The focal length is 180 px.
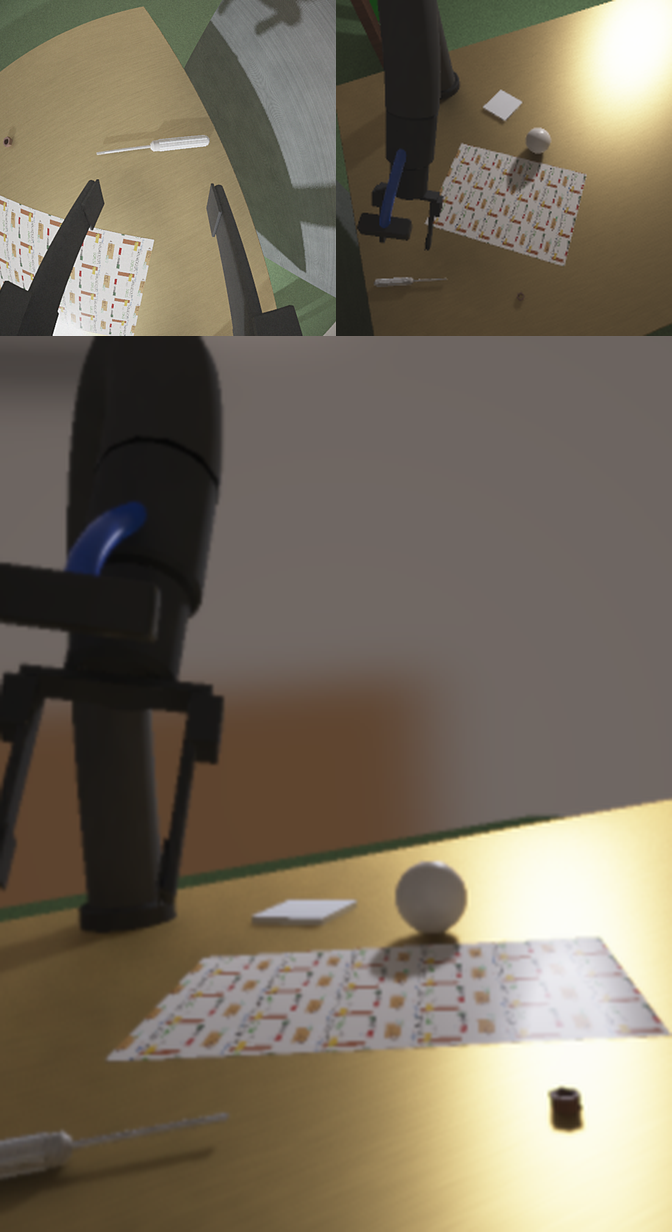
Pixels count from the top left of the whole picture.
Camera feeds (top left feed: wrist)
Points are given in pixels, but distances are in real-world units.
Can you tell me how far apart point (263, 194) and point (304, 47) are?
0.431m

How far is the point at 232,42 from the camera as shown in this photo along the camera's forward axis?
32.0cm

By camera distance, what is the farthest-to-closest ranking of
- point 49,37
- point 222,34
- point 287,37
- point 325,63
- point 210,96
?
point 49,37 > point 210,96 > point 222,34 > point 287,37 > point 325,63

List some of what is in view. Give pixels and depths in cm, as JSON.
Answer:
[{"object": "screwdriver", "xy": [168, 144], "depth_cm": 20.7}, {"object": "nut", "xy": [5, 140], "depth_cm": 17.6}]

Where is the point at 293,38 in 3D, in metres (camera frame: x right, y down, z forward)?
(0.207, -0.215, 0.186)

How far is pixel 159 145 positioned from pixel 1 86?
275 millimetres

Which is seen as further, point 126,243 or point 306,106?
point 306,106

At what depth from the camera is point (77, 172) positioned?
0.658 feet

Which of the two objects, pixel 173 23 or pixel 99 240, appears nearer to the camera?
pixel 99 240

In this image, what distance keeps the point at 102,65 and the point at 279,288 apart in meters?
1.731

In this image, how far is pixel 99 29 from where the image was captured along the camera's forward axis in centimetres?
20.4

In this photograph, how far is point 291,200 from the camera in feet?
1.256

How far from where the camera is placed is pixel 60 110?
7.71 inches

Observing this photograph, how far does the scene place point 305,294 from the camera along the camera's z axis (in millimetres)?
1114

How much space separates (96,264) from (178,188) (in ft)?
0.493

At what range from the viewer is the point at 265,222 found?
21.28 inches

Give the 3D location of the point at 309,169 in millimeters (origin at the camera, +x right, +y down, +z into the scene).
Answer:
(296, 3, 291)

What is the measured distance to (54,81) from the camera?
0.634 feet
